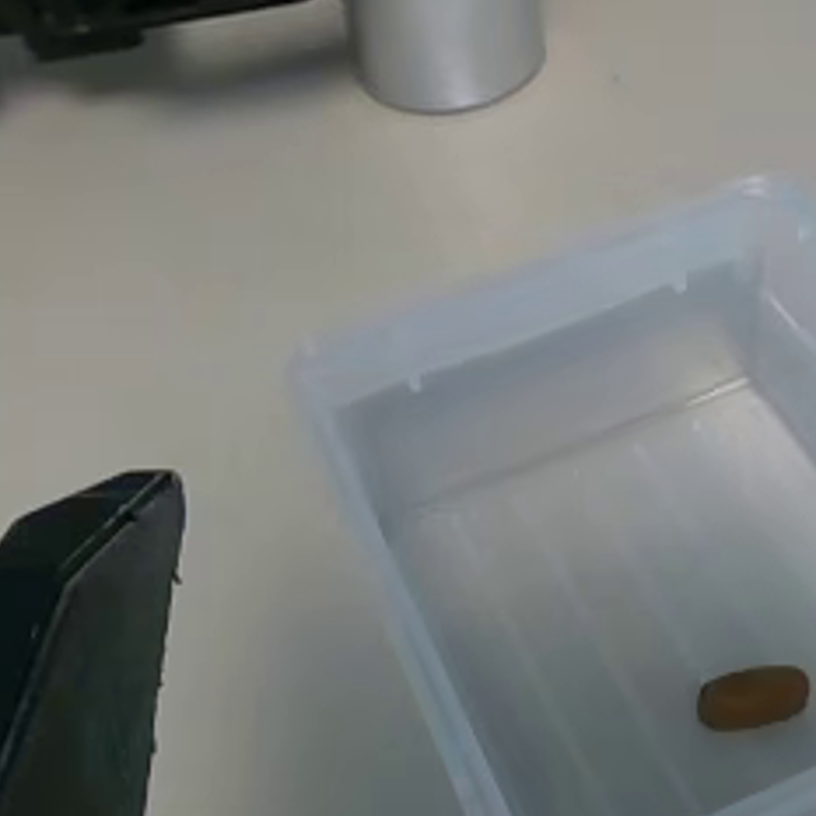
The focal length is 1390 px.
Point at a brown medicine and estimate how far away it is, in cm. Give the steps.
Pixel: (751, 695)
Edge pixels: (700, 706), (811, 690)
Apparent size = sqrt((811 - 700)**2 + (706 - 690)**2) = 112 px
True size ~ 2.0 cm
Depth = focal length * true size / apparent size = 1390 * 2.0 / 112 = 24.8 cm
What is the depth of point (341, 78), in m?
0.398
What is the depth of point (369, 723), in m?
0.253
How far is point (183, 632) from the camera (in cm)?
27.2
